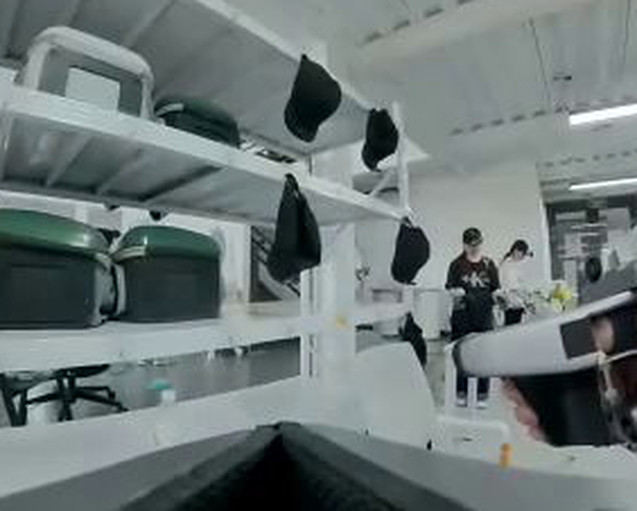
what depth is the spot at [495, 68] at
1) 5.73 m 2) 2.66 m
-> 2) 2.66 m
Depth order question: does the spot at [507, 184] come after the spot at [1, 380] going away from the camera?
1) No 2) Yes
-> 2) Yes
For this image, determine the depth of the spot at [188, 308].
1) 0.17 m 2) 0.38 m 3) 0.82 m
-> 3) 0.82 m
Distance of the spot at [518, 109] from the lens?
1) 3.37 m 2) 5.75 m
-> 1) 3.37 m
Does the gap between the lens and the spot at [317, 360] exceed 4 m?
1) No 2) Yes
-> 1) No
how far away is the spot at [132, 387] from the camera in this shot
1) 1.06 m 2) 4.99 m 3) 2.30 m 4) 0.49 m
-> 3) 2.30 m
